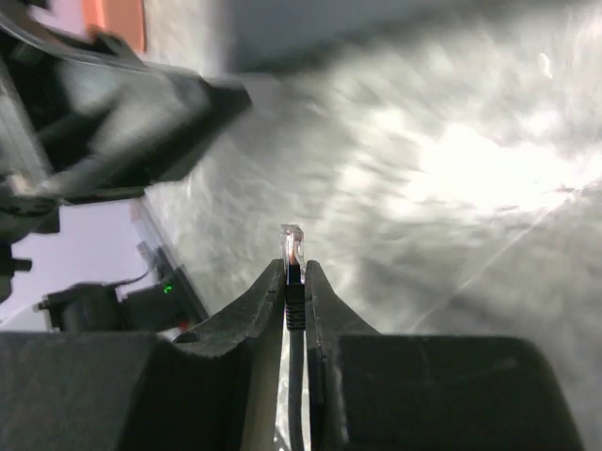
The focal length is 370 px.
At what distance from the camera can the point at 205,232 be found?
0.36m

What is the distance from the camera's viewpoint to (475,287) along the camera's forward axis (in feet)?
0.39

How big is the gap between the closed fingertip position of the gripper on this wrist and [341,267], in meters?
0.04

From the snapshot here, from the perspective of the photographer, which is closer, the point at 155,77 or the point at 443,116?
the point at 443,116

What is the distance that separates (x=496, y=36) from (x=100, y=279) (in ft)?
2.62

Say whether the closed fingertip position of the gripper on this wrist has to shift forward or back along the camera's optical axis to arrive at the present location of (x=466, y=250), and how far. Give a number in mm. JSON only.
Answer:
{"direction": "back", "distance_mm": 30}

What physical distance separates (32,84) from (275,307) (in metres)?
0.16

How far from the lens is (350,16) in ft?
0.46

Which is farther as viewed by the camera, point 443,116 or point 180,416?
point 443,116

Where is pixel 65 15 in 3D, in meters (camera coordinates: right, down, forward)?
(-0.351, -0.301, 0.529)

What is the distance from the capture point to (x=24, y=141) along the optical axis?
16.2 cm

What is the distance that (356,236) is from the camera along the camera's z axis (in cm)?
16.5

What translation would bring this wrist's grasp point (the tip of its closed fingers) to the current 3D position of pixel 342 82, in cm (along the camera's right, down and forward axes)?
(2.0, -7.7, 0.3)

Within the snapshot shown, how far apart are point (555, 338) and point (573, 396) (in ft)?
0.05

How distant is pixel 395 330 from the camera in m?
0.15

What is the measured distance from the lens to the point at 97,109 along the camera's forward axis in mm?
160

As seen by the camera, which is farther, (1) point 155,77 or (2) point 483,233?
(1) point 155,77

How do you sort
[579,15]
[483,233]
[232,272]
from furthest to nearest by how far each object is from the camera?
1. [232,272]
2. [483,233]
3. [579,15]

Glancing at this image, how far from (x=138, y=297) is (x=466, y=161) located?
1.426ft

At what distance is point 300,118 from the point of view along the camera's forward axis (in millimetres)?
183

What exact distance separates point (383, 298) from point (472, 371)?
0.13m

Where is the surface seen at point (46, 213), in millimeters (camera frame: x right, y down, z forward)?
(-165, -6, 231)

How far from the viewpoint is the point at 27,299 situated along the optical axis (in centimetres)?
67.2

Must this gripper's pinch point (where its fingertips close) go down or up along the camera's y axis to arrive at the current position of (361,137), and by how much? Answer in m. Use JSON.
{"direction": "up", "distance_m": 0.053}

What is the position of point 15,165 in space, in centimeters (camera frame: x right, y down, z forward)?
(-13.1, -2.6, 16.3)

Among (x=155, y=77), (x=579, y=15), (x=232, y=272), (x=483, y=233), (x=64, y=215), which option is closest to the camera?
(x=579, y=15)

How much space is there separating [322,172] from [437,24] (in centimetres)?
8.1
